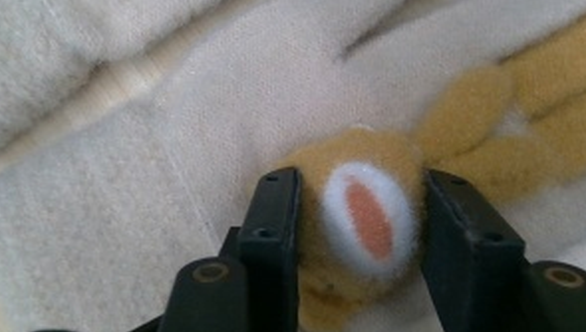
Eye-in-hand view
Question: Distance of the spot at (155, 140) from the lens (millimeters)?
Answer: In camera coordinates, the spot at (155, 140) has a depth of 120 mm.

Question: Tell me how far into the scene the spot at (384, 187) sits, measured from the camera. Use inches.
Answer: Looking through the camera, the spot at (384, 187) is about 3.1 in away.

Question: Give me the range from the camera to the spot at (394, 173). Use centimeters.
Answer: The spot at (394, 173) lies at roughly 8.1 cm from the camera.

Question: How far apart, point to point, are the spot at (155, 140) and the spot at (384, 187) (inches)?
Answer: Measured in 3D, the distance from the spot at (155, 140) to the spot at (384, 187) is 2.7 in.

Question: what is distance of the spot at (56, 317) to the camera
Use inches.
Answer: The camera sees the spot at (56, 317) at a depth of 4.8 in.

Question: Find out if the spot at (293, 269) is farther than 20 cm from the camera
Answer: no

